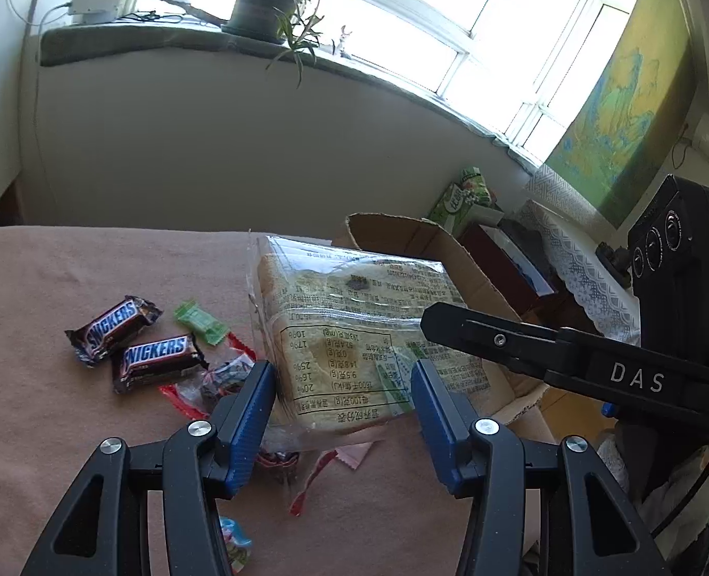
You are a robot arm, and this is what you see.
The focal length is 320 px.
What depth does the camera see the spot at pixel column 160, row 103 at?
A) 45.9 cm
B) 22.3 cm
A) 45.9 cm
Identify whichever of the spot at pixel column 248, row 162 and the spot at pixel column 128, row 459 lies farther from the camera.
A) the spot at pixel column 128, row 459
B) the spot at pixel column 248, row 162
B) the spot at pixel column 248, row 162
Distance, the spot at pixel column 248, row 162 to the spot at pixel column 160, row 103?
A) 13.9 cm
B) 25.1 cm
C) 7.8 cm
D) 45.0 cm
B) 25.1 cm
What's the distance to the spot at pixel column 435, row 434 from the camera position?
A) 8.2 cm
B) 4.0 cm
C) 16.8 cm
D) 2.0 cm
A) 8.2 cm
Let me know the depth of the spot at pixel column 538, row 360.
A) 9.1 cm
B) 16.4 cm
A) 9.1 cm
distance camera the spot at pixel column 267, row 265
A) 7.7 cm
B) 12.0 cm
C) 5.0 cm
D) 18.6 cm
B) 12.0 cm
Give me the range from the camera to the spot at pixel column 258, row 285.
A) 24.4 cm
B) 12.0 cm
B) 12.0 cm
